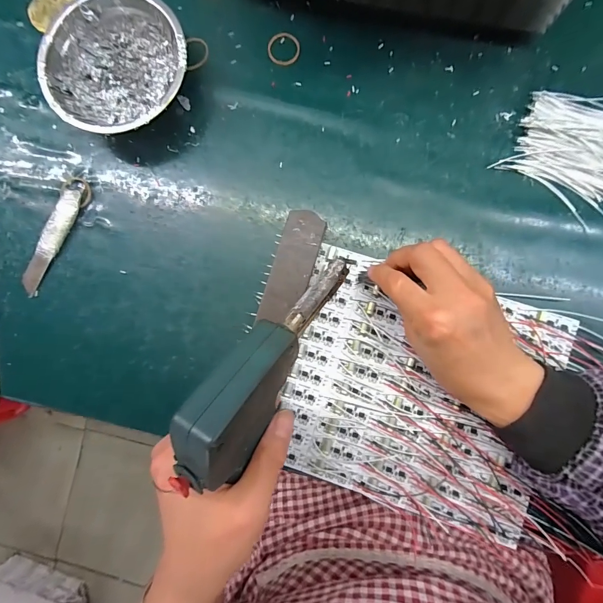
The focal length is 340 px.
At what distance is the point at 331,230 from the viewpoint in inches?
12.16

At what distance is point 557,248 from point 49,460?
1411 mm

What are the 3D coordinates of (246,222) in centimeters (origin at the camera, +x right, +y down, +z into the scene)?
(-5.2, -7.3, 30.8)

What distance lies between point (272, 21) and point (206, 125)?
0.382ft

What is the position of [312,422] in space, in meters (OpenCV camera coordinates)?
(0.009, 0.106, 0.306)

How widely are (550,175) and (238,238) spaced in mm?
282

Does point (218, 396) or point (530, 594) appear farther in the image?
point (530, 594)

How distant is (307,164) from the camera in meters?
0.310

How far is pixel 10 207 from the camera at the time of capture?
308 mm

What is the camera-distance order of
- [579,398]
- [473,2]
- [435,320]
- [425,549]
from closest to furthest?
[435,320]
[579,398]
[473,2]
[425,549]

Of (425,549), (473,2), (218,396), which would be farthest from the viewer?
(425,549)

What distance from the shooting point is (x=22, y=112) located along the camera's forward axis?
1.015 ft

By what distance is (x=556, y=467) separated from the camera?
0.233 metres

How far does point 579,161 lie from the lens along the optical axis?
0.304 meters

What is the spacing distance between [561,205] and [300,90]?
0.838 feet

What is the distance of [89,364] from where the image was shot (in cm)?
31.9

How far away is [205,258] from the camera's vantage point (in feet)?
1.022

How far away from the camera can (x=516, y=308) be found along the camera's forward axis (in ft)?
1.000

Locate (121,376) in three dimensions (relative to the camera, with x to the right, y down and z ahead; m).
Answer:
(-0.172, 0.070, 0.318)

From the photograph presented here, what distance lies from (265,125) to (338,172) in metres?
0.081

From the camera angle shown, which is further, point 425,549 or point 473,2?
point 425,549

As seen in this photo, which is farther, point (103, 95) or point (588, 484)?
point (103, 95)

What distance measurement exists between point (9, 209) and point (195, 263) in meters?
0.187
